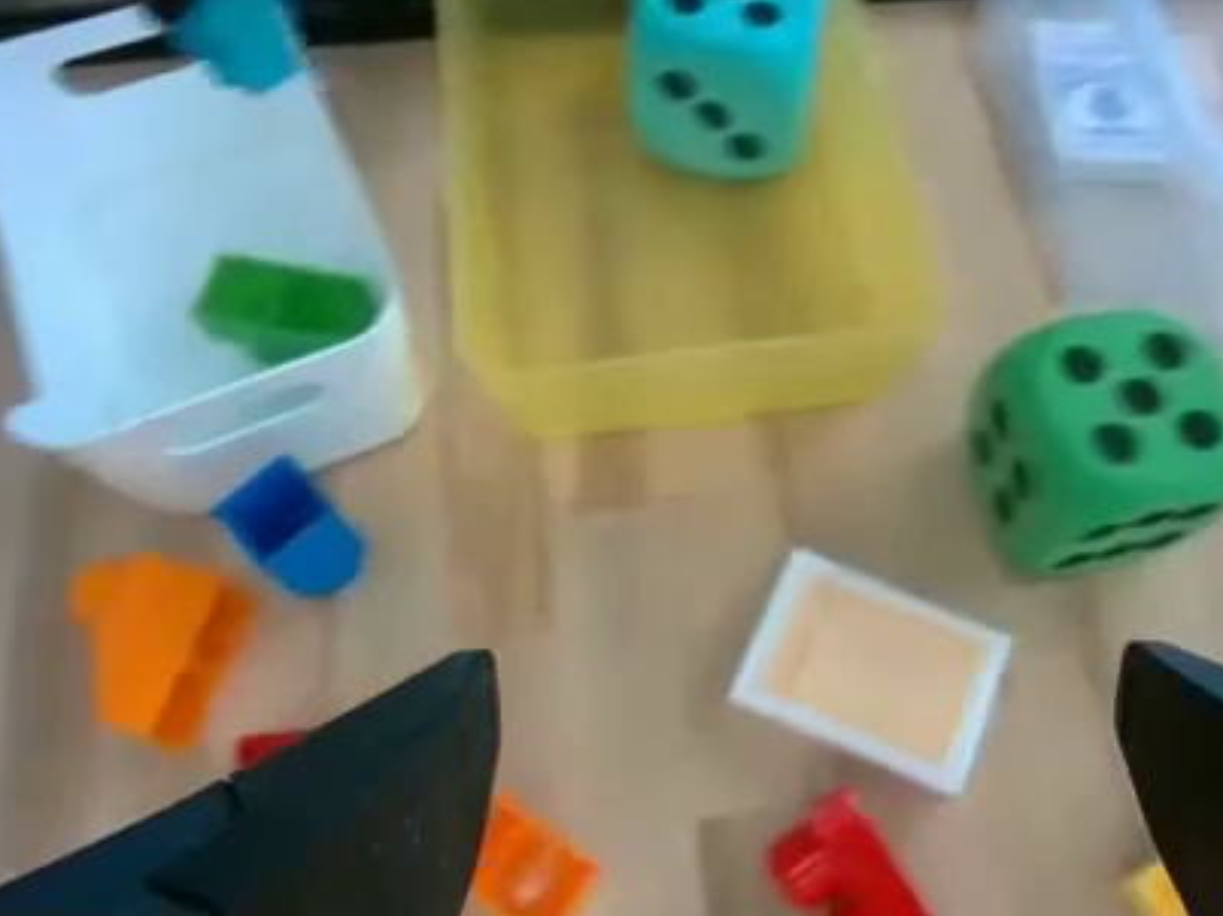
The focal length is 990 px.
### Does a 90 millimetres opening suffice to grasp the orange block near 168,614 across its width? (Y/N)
Y.

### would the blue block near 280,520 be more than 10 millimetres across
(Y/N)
Y.

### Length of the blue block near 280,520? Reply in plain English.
The real-world length of the blue block near 280,520 comes to approximately 55 millimetres.

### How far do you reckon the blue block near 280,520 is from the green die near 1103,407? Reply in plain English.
The blue block near 280,520 and the green die near 1103,407 sit about 298 millimetres from each other.

